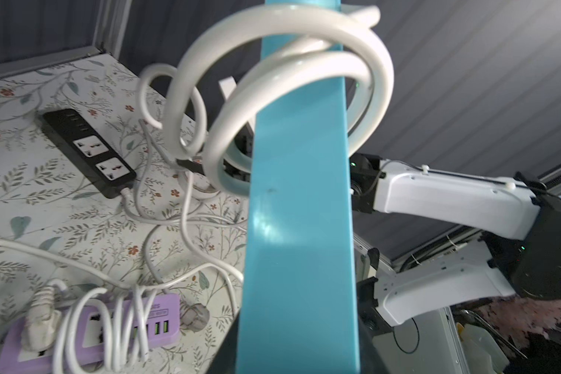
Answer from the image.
Looking at this photo, what's the depth of the black power strip at pixel [66, 128]? In cm, please. Just the number. 40
What length does the black power strip at pixel [66, 128] have? In cm, please. Just the number. 16
From this vantage point, how far off is the purple power strip at pixel [22, 364]? In cm, please. Just the number. 24
I want to know how far the black power strip at pixel [66, 128] is from the purple power strip at pixel [22, 364]. In cm, please. Just the number. 31
